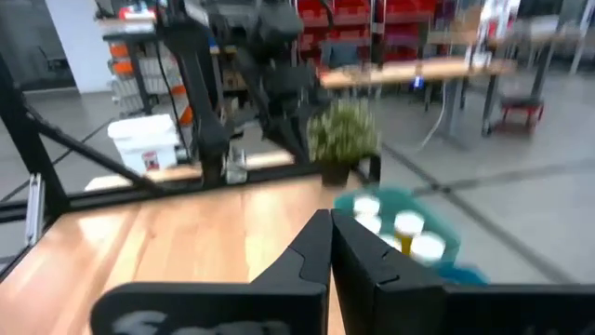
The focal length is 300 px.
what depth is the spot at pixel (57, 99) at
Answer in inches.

It's 188.9in away.

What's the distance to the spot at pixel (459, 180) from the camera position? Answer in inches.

That's 96.6in.

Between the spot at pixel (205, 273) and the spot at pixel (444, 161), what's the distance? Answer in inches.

Around 108.3in.

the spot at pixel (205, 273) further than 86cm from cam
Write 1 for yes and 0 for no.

0

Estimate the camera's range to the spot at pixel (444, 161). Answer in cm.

Approximately 278.5cm.

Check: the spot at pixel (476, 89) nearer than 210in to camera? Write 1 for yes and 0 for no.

1

